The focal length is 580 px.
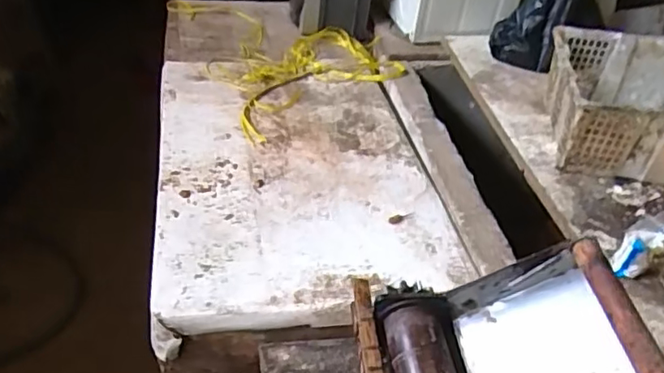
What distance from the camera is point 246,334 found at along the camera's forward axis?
89.7 cm

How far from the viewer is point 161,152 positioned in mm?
1219

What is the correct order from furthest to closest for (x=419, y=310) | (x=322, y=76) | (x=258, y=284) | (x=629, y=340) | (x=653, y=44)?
(x=322, y=76) → (x=653, y=44) → (x=258, y=284) → (x=419, y=310) → (x=629, y=340)

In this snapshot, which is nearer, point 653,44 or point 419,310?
point 419,310

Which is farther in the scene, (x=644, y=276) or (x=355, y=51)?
(x=355, y=51)

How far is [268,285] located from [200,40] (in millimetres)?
990

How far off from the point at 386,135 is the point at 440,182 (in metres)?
0.201

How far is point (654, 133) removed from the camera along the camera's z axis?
1120mm

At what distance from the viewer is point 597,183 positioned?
3.828ft

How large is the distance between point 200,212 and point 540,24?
0.973 m

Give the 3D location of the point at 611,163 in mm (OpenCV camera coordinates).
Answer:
(539, -41, 1173)

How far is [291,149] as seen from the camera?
125.7 cm

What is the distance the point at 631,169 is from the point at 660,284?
0.292 m

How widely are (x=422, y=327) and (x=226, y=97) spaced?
3.281ft

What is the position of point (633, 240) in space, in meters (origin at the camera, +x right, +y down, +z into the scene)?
(0.485, 0.090, 0.967)

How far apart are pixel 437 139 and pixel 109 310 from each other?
977 mm

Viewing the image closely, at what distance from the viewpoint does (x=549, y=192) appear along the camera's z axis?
1153mm

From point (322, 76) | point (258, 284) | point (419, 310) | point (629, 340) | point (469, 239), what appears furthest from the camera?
point (322, 76)

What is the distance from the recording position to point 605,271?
1.663ft

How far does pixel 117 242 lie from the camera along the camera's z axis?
5.493 ft

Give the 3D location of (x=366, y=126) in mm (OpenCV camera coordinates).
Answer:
(76, -137, 1375)

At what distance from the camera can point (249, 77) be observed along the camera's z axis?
1510 mm

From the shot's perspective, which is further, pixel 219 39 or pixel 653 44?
pixel 219 39
